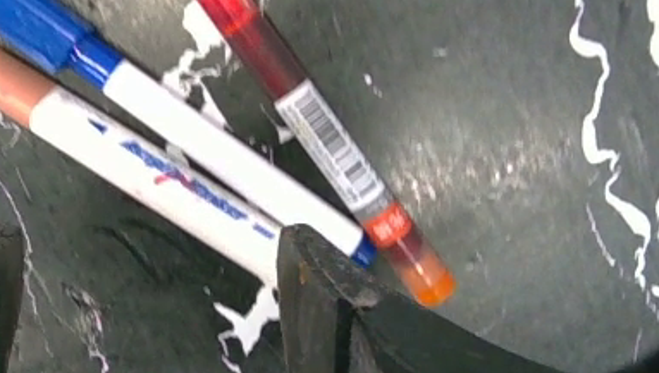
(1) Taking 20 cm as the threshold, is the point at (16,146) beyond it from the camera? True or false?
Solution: False
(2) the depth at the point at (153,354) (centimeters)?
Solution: 18.6 cm
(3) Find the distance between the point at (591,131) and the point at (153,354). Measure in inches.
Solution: 4.5 in
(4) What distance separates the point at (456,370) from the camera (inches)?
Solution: 3.1 in
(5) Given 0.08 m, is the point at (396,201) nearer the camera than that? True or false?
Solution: False
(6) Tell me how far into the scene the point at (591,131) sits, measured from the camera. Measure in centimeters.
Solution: 17.7 cm
